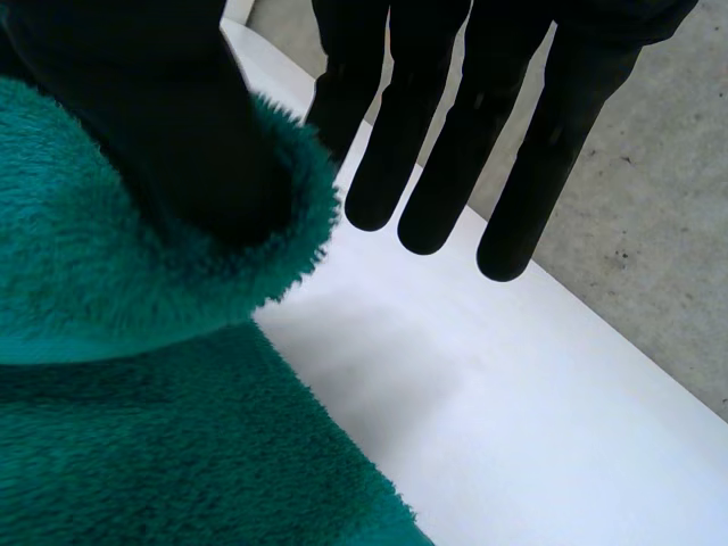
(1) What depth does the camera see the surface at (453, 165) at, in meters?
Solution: 0.149 meters
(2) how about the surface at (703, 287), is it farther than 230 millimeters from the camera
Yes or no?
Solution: yes
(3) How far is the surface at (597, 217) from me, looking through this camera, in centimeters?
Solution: 56.7 centimeters
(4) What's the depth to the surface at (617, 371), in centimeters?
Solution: 45.1 centimeters
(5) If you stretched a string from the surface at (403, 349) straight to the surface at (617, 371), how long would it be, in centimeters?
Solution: 29.1 centimeters
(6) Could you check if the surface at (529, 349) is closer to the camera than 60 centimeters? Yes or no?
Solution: yes
